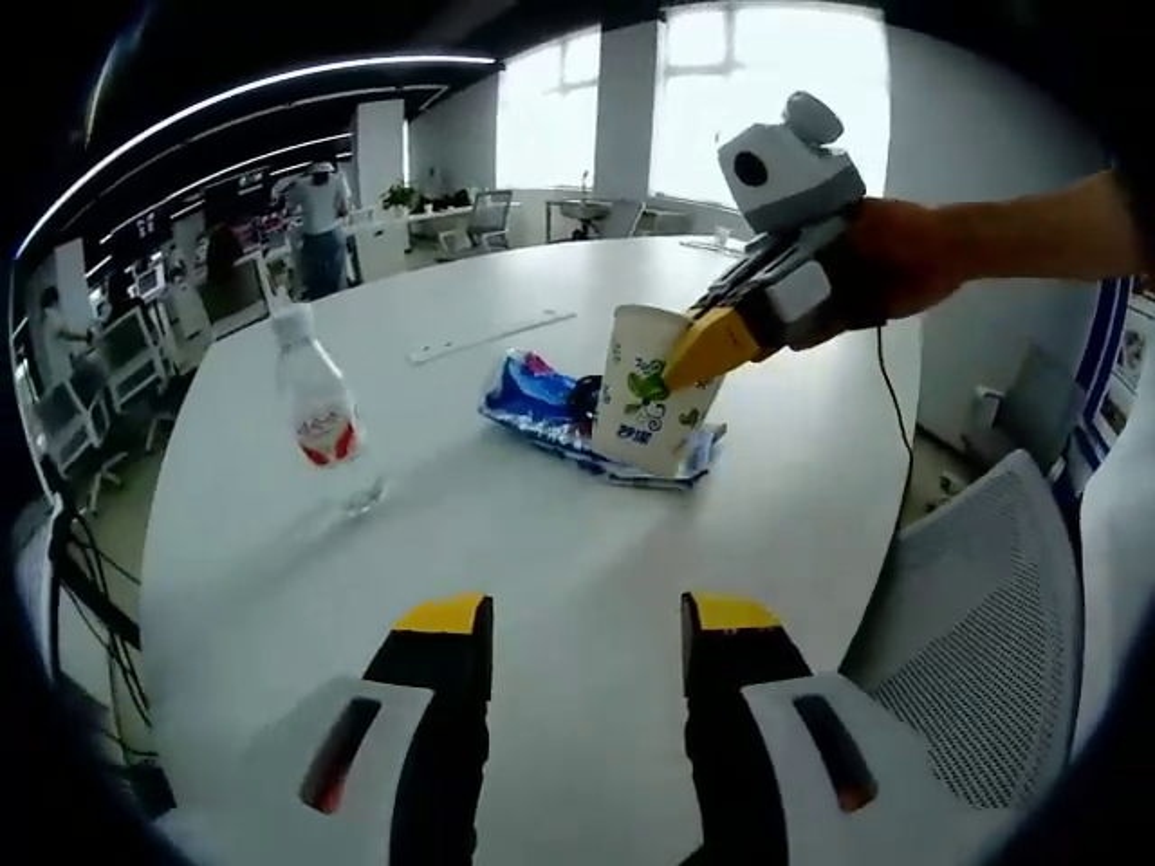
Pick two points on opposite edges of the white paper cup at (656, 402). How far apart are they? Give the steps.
Physical size ~ 8.0 cm
Edges: (643, 468), (675, 313)
Apparent size = sqrt((675 - 643)**2 + (468 - 313)**2) = 158 px
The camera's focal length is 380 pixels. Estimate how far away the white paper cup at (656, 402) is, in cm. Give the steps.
Distance = focal length * physical size / apparent size = 380 * 8.0 / 158 = 19.2 cm
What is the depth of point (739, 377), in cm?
48.6
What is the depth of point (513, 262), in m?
0.98
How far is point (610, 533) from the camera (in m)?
0.28
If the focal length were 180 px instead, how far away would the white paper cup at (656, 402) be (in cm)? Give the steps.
Distance = focal length * physical size / apparent size = 180 * 8.0 / 158 = 9.1 cm
